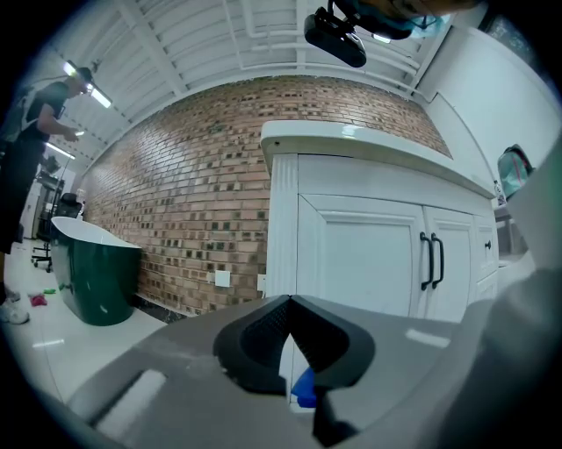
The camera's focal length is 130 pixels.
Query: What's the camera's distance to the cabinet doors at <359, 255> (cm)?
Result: approx. 21.0 centimeters
